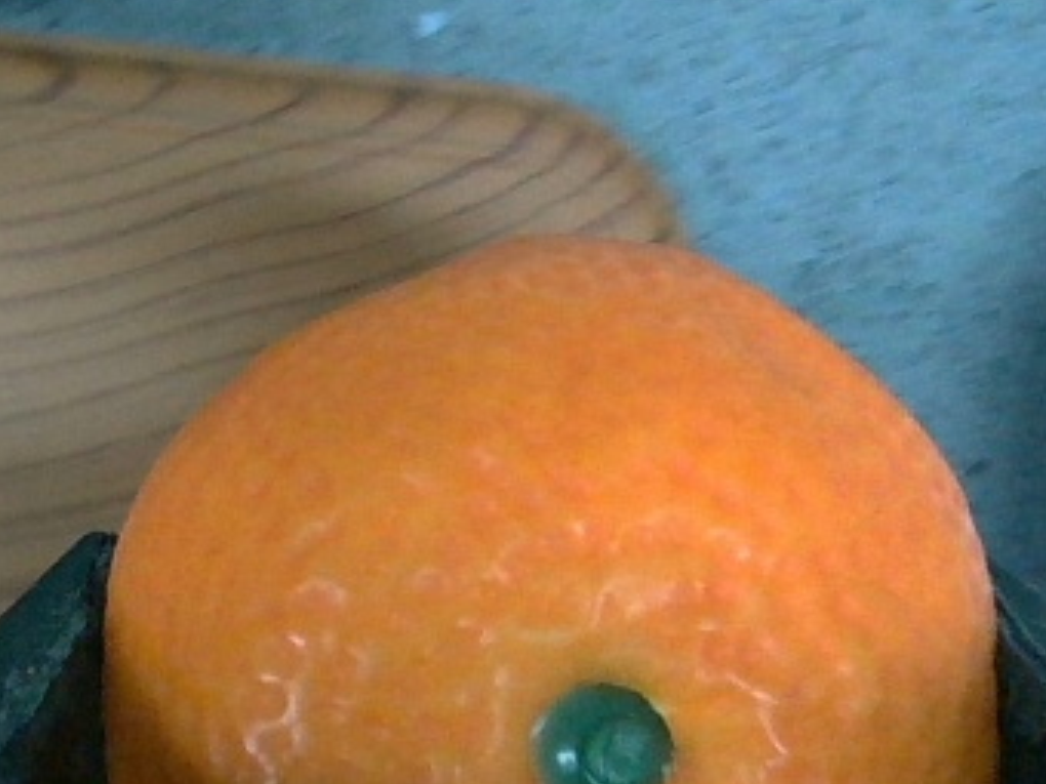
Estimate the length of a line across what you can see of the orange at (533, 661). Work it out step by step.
Real size ≈ 6.1 cm
Endpoints: (109, 661), (992, 661)
Size in the image = 992 - 109 = 883 px
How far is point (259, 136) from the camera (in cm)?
17.5
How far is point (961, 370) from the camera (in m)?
0.196
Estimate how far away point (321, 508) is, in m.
0.078
